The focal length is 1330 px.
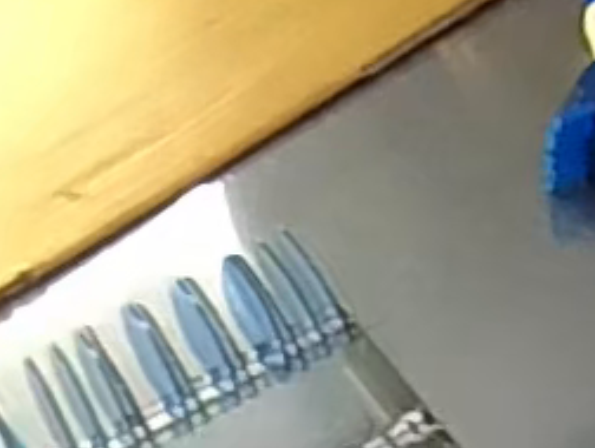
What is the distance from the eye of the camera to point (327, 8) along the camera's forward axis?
0.87 m

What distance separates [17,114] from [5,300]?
150 mm

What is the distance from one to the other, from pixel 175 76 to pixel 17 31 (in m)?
0.12

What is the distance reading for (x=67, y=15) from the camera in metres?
0.91

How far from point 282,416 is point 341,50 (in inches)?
10.64

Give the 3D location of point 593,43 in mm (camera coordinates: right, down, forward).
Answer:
(181, -111, 800)

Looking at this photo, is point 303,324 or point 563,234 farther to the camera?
point 563,234

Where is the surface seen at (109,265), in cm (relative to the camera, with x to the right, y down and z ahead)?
(-10.8, 2.4, 77.9)

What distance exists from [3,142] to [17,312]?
135mm

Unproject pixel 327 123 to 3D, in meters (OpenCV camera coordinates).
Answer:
(0.018, -0.062, 0.825)

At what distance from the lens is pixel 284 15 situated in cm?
87.1

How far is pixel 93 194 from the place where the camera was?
2.612 feet

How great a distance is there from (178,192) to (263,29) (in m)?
0.14

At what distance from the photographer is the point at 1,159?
0.83m

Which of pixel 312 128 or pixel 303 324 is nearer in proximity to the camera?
pixel 303 324

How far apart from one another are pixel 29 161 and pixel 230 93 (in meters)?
0.13

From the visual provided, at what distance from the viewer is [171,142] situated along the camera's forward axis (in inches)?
32.20

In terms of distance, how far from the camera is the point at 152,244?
0.79 metres

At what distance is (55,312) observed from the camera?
762mm

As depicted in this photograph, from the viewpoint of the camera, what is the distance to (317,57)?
84.4 cm
